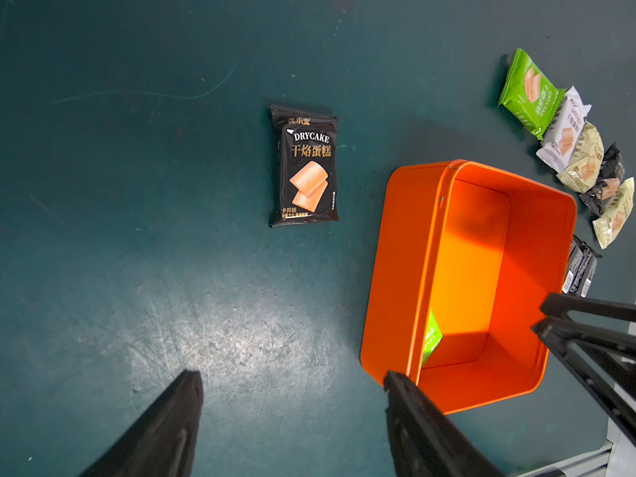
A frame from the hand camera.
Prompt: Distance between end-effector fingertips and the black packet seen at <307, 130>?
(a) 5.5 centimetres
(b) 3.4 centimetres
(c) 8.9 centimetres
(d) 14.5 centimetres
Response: d

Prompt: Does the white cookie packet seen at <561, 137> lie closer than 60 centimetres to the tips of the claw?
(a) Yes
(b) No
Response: a

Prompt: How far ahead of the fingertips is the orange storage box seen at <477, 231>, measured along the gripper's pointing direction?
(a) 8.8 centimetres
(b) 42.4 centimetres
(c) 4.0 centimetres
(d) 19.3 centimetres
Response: d

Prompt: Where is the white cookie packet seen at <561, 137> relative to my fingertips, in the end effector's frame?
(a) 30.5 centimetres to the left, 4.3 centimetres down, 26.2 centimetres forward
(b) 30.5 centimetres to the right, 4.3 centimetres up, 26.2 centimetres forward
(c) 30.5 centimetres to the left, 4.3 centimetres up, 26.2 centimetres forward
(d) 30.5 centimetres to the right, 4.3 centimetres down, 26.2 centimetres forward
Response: b

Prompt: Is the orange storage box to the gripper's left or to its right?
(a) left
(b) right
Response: b

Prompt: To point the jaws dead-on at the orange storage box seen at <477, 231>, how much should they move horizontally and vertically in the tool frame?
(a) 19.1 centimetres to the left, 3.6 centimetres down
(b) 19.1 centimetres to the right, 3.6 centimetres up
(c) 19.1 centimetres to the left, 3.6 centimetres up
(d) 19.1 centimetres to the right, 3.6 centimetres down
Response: d

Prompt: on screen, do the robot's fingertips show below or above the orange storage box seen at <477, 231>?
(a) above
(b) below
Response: b

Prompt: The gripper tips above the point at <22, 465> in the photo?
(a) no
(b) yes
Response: b

